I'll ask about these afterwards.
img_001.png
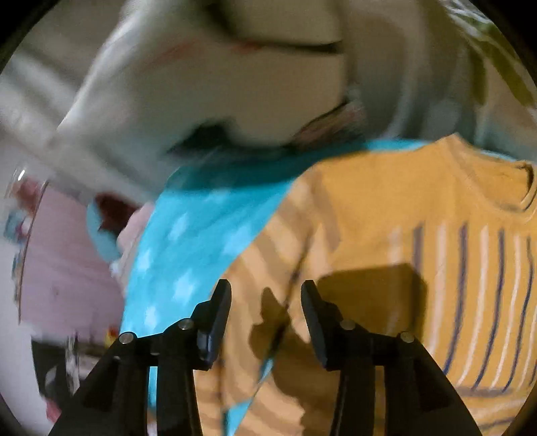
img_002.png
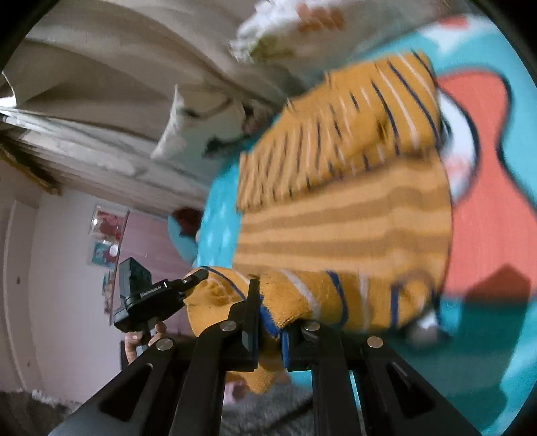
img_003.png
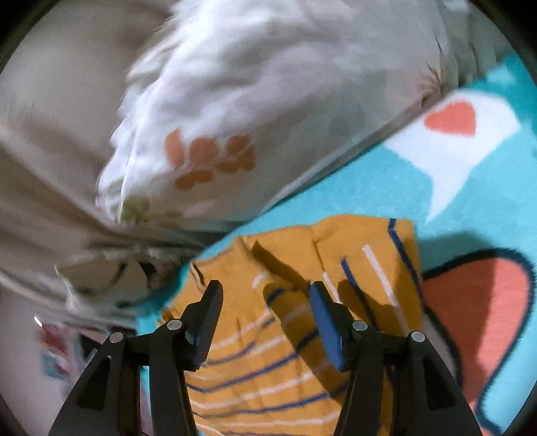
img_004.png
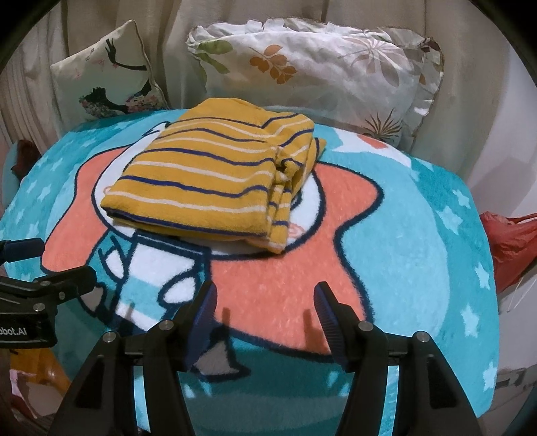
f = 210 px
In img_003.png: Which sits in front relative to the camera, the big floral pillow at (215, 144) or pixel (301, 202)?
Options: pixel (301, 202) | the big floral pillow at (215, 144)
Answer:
the big floral pillow at (215, 144)
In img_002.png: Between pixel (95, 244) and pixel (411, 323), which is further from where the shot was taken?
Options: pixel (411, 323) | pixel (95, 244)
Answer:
pixel (95, 244)
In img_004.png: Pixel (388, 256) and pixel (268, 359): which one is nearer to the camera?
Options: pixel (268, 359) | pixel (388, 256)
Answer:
pixel (268, 359)
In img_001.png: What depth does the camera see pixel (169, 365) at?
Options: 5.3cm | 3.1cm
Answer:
5.3cm
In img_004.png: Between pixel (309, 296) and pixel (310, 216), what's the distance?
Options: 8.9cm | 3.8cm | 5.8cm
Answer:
8.9cm
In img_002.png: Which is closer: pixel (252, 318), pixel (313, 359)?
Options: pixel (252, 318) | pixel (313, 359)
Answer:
pixel (313, 359)
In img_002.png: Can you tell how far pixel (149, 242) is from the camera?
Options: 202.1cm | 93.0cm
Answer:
202.1cm
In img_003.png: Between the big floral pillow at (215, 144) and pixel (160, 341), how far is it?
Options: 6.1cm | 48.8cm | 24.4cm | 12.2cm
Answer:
12.2cm
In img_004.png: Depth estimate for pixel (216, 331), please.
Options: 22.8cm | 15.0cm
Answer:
15.0cm
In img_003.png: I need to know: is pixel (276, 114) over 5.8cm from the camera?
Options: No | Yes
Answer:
Yes
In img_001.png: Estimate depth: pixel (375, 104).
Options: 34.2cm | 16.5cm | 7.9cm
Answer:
16.5cm
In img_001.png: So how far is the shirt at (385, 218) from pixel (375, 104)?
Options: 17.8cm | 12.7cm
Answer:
12.7cm
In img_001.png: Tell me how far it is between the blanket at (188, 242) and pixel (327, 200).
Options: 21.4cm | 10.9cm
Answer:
21.4cm
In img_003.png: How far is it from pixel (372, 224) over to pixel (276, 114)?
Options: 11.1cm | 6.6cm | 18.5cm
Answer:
11.1cm
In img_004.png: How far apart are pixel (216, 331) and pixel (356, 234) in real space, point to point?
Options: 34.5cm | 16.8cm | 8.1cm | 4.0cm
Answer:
16.8cm
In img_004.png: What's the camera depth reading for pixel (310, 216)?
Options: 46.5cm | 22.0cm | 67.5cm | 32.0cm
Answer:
22.0cm
